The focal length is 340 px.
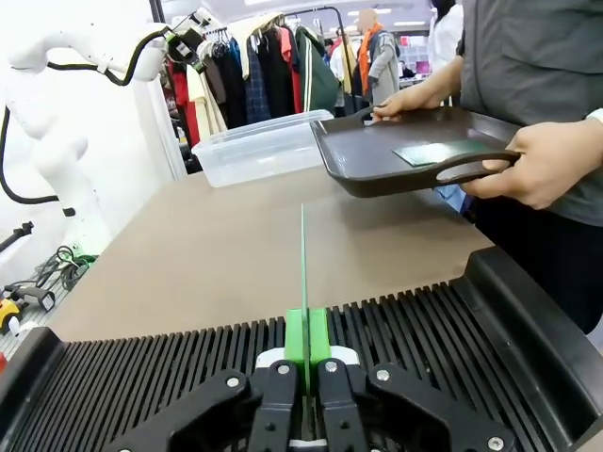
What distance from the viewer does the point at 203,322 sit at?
1.053 ft

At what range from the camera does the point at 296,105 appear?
180.0 centimetres

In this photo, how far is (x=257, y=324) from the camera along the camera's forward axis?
292mm

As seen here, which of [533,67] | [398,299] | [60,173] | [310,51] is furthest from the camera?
[310,51]

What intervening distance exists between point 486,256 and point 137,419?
0.312 m

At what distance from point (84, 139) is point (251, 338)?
35.91 inches

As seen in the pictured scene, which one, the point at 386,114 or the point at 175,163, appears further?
the point at 175,163

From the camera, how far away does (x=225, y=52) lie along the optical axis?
1.763m

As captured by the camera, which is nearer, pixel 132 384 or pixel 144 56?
pixel 132 384

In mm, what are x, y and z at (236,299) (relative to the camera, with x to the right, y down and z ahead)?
(-69, 69, 349)

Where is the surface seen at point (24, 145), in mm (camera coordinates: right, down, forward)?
(-1846, -588, 1664)

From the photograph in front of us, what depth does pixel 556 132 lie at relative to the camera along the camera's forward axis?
23.8 centimetres

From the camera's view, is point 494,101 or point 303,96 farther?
point 303,96

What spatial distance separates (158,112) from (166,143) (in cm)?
22.4

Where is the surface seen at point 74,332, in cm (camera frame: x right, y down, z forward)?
(-27.8, 12.1, 33.8)

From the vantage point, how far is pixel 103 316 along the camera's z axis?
363 millimetres

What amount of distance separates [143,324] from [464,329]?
315mm

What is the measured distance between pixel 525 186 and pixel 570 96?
0.191 m

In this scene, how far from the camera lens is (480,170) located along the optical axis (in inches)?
11.55

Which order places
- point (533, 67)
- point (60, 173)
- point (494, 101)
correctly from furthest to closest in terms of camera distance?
point (60, 173)
point (494, 101)
point (533, 67)

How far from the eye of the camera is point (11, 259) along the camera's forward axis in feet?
3.070

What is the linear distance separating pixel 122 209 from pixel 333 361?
2.138 metres

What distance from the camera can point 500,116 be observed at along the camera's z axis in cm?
44.0
